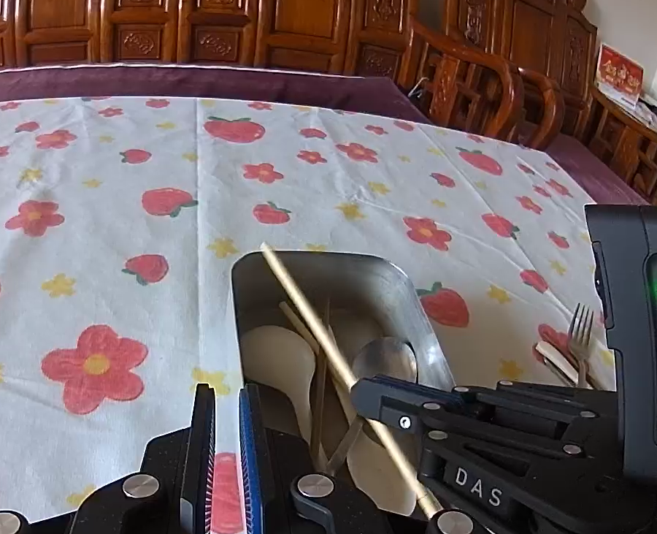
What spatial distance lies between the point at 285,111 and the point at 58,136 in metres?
0.330

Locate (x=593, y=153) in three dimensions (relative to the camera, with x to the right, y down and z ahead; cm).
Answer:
(104.5, -42.9, 147.5)

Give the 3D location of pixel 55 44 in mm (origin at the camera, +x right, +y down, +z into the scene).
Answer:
(-745, -666, 1001)

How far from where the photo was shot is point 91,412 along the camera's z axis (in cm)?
22.9

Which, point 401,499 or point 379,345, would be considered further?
point 379,345

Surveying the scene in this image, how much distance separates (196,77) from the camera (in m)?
1.023

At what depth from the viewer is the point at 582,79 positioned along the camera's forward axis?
1458 mm

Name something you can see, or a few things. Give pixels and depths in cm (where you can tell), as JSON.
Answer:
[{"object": "tray", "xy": [417, 315], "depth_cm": 29.2}, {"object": "chopstick", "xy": [301, 301]}]

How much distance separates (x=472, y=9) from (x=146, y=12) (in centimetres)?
102.7

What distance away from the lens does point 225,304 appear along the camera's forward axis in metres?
0.324

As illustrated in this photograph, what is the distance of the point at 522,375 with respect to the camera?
34.4cm

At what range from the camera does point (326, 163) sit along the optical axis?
53.9 centimetres

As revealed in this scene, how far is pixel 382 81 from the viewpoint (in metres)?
1.276

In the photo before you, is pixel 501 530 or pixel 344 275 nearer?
pixel 501 530

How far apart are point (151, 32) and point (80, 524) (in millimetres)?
1320

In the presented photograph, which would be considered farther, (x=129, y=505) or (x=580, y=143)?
(x=580, y=143)

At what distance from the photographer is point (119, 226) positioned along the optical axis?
36.3 cm

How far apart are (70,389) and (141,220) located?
0.185 metres
